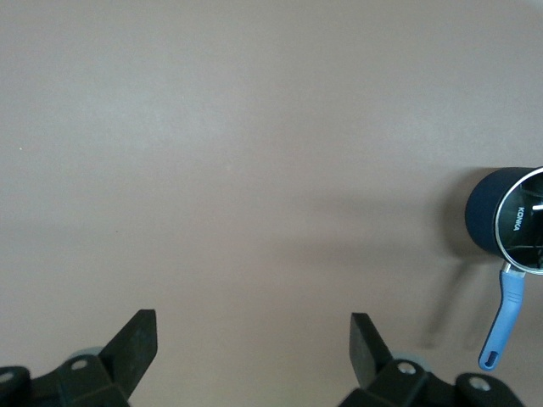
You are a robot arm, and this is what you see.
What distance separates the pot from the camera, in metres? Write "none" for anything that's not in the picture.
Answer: 0.519
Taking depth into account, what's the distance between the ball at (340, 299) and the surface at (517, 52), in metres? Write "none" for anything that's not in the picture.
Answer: none
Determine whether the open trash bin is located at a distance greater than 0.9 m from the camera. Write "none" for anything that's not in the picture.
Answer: none
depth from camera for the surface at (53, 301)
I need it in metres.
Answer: 0.589
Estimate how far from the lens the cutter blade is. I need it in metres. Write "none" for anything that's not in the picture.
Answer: none
